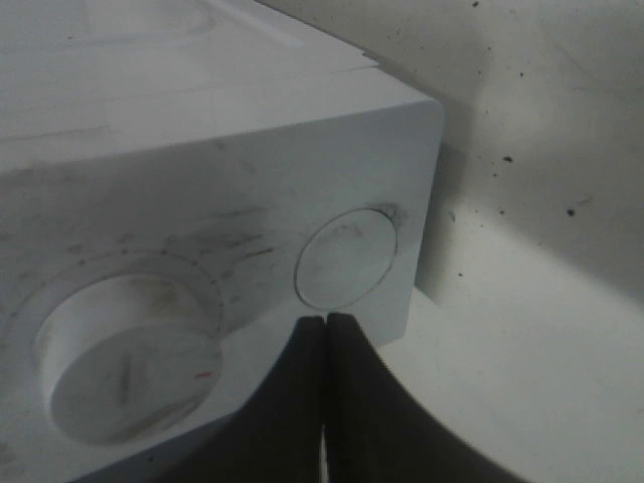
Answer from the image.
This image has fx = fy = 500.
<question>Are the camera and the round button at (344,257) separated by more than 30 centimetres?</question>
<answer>No.</answer>
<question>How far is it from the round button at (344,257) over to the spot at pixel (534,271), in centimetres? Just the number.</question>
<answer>5.4</answer>
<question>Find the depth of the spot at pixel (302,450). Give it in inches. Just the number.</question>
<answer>2.6</answer>
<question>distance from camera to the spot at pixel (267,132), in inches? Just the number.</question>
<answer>4.4</answer>
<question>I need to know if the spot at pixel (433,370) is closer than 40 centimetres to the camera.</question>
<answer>Yes.</answer>
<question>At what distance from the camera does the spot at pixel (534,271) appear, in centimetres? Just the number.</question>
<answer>14.4</answer>
